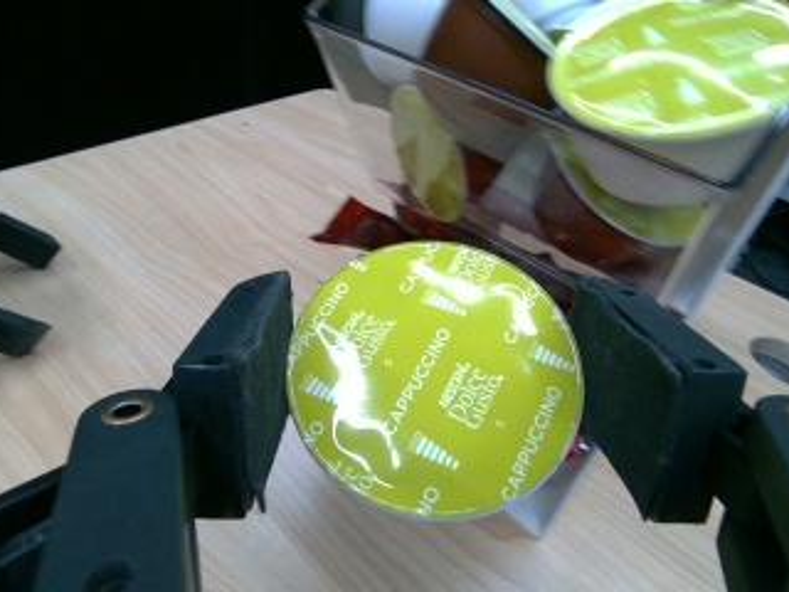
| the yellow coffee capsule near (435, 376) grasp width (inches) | 2.1 |
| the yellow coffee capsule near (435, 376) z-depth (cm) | 9.6 |
